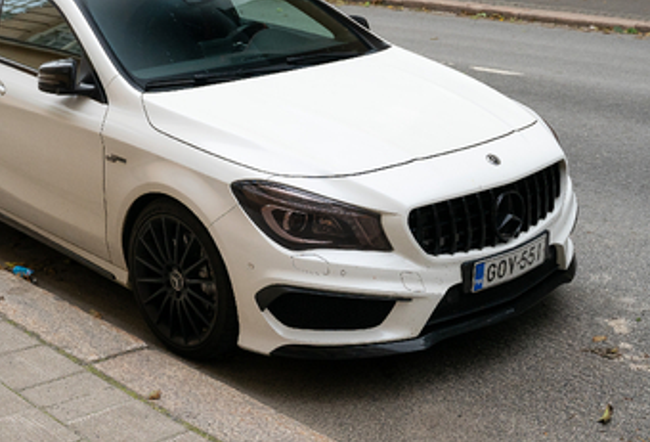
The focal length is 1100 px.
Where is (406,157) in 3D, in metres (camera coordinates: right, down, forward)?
(0.32, -0.25, 4.32)

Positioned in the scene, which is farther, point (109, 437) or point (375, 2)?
point (375, 2)

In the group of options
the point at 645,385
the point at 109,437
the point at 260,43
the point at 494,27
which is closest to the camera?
the point at 109,437

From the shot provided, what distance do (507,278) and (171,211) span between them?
1383mm

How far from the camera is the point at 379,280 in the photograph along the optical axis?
13.5ft

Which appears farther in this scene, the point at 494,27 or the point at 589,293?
the point at 494,27

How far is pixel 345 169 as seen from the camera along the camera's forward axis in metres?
4.20

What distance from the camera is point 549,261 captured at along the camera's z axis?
4751mm

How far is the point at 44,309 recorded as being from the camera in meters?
4.82

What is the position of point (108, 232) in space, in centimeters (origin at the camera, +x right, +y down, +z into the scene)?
(-97, 5, 488)

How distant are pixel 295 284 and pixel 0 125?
2149 millimetres

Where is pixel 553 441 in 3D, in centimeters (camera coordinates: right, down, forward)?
(82, 79, 406)

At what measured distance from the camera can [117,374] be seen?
4207 mm

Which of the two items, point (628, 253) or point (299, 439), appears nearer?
point (299, 439)

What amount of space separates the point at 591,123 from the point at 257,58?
442cm

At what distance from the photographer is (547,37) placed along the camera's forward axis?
1393 cm

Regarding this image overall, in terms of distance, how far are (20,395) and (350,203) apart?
1388 mm

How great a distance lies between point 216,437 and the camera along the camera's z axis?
3.82 meters

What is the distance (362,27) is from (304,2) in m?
0.35

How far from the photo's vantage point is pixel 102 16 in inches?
202

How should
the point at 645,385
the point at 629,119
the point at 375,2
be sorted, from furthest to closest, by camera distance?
the point at 375,2, the point at 629,119, the point at 645,385

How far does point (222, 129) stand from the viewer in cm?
441

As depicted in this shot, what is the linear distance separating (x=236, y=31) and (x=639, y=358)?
240 centimetres
